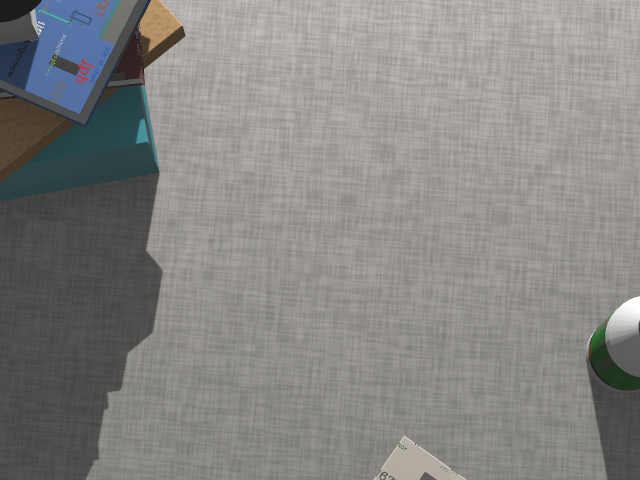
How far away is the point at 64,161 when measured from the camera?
1.23 metres

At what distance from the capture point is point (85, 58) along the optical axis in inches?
45.61

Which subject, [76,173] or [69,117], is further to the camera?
[76,173]

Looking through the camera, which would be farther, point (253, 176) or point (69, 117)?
point (253, 176)

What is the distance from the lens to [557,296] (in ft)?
4.22

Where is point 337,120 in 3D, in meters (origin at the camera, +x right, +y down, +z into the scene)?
(0.015, -0.103, 1.321)

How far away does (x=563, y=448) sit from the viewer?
4.126 feet

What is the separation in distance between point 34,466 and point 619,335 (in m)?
0.48

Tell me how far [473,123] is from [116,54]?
12.71 inches

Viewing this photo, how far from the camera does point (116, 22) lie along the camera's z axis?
1.17 metres

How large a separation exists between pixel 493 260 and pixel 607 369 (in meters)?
0.14

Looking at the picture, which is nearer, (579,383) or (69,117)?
(69,117)

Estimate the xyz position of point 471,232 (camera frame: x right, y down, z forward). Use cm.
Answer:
(12.8, -0.6, 129.9)

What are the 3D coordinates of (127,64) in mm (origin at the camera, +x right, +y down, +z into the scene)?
(-150, -137, 1193)

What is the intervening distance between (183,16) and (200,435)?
0.37m

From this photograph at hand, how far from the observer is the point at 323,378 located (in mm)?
1271

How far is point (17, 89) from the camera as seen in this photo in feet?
3.83

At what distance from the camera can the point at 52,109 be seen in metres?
1.18

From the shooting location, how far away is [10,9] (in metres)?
1.09

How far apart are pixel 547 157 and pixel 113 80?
0.38 metres

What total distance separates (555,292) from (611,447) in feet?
0.45
